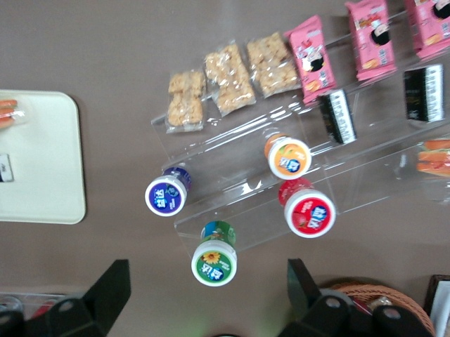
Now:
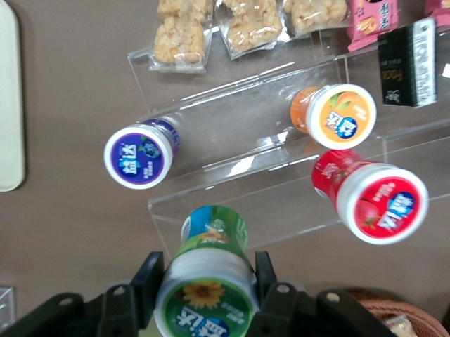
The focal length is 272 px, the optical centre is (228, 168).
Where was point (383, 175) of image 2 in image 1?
[305, 197]
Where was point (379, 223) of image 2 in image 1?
[308, 225]
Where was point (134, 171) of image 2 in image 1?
[164, 205]
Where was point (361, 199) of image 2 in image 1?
[294, 212]
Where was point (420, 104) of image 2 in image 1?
[345, 142]
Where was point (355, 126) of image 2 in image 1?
[298, 164]
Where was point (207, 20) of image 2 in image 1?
[203, 91]
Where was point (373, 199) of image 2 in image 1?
[301, 211]
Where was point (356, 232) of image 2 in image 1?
[296, 232]
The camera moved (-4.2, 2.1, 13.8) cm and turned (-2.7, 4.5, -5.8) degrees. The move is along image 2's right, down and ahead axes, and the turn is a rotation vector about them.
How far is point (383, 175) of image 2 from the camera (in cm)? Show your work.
Same point in image 1: (305, 197)
Lens distortion: small
Corrected for the turn = (305, 197) rotated by (2.7, -4.5, 5.8) degrees = (280, 190)
Parallax in x = 280 − 383 = -103 px
Pixels from centre = 280 − 228 = 52 px
Depth = (focal length × move right − pixels from centre × move ahead) / parallax = (272 × (-4.2) − 52 × 13.8) / (-103) = (-1142.4 − 717.6) / (-103) = -1860 / (-103) = 18.1 cm
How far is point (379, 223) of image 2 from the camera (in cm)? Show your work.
Same point in image 1: (308, 225)
Lens distortion: small
Corrected for the turn = (308, 225) rotated by (2.7, -4.5, 5.8) degrees = (279, 217)
Parallax in x = 279 − 379 = -100 px
Pixels from centre = 279 − 228 = 51 px
Depth = (focal length × move right − pixels from centre × move ahead) / parallax = (272 × (-4.2) − 51 × 13.8) / (-100) = (-1142.4 − 703.8) / (-100) = -1846.2 / (-100) = 18.5 cm
